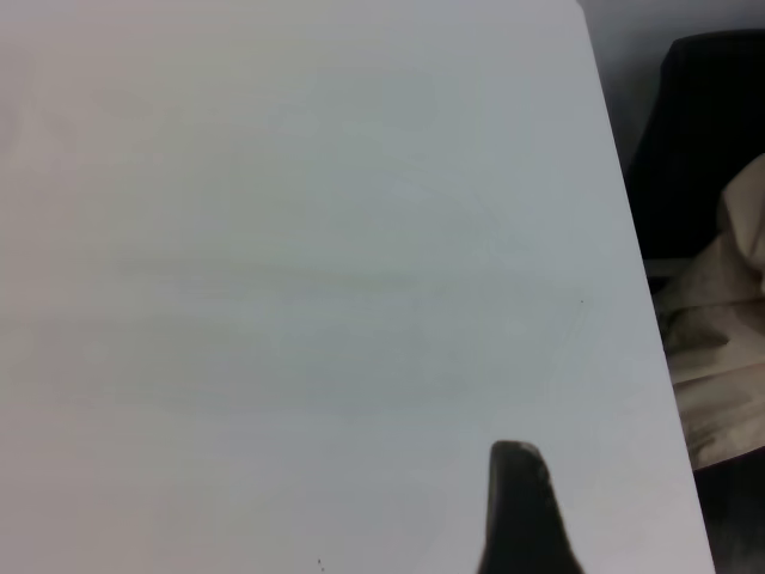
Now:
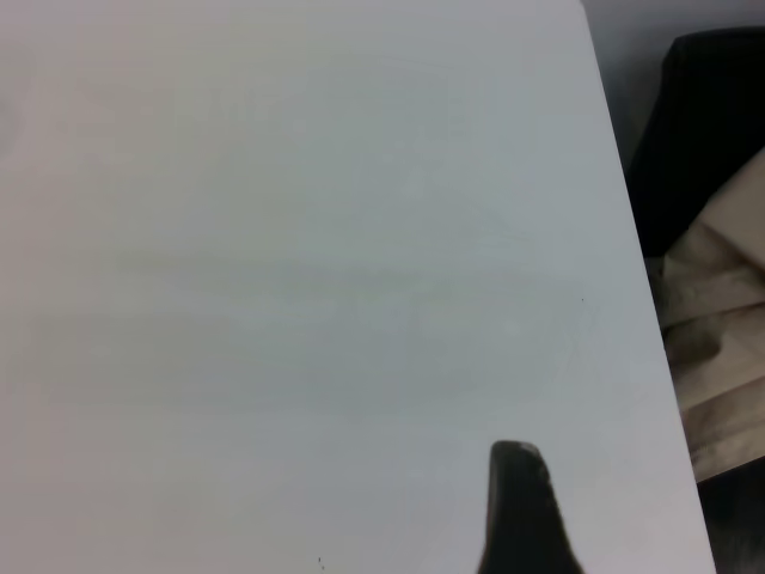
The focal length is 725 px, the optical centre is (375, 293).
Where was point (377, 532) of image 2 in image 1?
[377, 532]
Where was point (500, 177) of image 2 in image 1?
[499, 179]
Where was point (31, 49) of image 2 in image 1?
[33, 52]
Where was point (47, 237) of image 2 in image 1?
[49, 239]
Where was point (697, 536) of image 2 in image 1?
[695, 536]
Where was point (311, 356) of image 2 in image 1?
[311, 358]
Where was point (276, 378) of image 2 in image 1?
[277, 379]
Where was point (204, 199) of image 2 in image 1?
[206, 201]
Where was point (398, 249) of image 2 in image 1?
[398, 251]
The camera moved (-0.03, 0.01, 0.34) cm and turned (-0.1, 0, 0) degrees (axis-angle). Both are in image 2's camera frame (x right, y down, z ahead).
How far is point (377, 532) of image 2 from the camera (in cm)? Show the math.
Match in image 1: (377, 532)
Lens distortion: small
Corrected for the turn = (377, 532) rotated by (0.1, 0, 0) degrees = (377, 531)
Parallax in y = 531 - 532 = -1 px, too small to triangulate
Depth: about 42.1 cm
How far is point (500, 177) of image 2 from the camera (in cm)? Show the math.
Match in image 1: (499, 179)
Lens distortion: small
Corrected for the turn = (499, 179) rotated by (0.1, 0, 0) degrees = (499, 178)
Parallax in x = 499 - 500 = -1 px, too small to triangulate
Depth: about 56.8 cm
